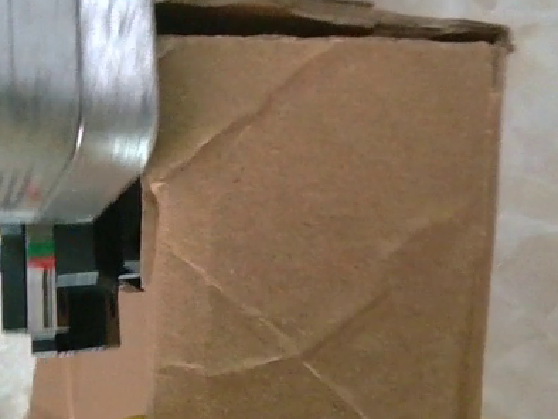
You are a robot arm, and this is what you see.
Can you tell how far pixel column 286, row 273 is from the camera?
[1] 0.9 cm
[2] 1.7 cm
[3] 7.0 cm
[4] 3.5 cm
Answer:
3
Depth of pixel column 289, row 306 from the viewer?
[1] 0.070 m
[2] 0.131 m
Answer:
1
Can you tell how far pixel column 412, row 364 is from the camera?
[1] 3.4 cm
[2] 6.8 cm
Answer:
2
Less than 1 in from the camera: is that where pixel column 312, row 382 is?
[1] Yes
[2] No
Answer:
2
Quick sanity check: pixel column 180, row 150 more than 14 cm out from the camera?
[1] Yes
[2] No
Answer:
2
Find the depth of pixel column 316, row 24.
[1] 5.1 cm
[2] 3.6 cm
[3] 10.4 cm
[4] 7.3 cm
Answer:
4
